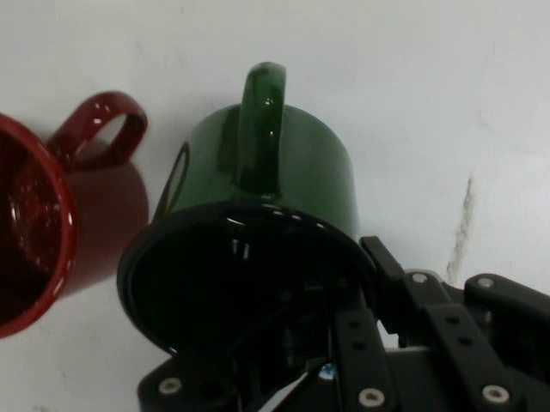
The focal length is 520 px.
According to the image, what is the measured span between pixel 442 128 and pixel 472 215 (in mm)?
46

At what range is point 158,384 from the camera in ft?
0.363

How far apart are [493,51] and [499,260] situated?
10.3cm

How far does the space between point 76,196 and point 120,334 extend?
11.2 cm

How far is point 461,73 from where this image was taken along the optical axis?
0.852 feet

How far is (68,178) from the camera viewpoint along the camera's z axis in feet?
0.701

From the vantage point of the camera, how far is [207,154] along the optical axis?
0.175 m

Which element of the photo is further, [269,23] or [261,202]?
[269,23]

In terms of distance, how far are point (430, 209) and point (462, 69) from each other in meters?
0.071

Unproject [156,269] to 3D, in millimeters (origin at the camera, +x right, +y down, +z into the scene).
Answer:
(-43, 24, 191)

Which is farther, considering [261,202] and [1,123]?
[1,123]

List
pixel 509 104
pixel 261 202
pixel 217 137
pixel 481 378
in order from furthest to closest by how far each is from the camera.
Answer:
1. pixel 509 104
2. pixel 217 137
3. pixel 261 202
4. pixel 481 378

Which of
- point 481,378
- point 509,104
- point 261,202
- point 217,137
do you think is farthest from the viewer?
point 509,104

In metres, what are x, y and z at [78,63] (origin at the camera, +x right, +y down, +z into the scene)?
(-0.109, -0.079, 0.290)

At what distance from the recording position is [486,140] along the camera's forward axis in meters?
0.259

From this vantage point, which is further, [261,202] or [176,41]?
[176,41]

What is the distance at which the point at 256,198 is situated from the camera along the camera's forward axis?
14.8 centimetres

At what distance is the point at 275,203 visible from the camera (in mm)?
148

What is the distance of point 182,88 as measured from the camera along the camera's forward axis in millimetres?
281

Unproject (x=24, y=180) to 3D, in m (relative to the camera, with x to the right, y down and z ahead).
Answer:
(-0.139, -0.014, 0.292)

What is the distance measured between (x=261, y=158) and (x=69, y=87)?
0.606 feet

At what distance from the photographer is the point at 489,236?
10.29 inches
